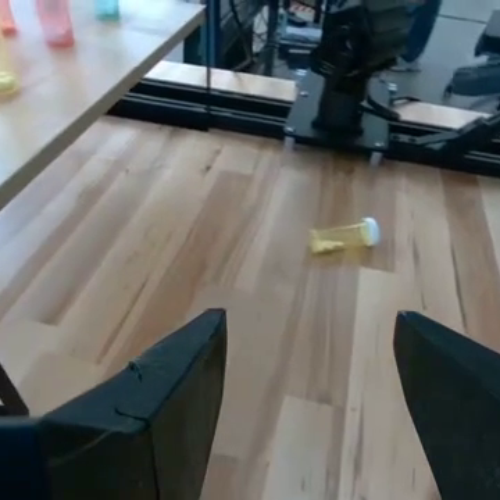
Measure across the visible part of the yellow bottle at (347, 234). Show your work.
True size ≈ 6.3 cm
Opposite edges: (310, 240), (379, 230)
Apparent size = √((379 - 310)² + (240 - 230)²) = 70 px
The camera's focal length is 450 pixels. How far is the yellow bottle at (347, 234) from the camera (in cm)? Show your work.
Distance from the camera = focal length × true size / apparent size = 450 × 6.3 / 70 = 40.5 cm
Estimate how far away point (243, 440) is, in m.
0.281
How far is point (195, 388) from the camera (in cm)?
7.5
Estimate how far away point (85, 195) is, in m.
0.447
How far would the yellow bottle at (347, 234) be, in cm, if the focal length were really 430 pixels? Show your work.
Distance from the camera = focal length × true size / apparent size = 430 × 6.3 / 70 = 38.7 cm
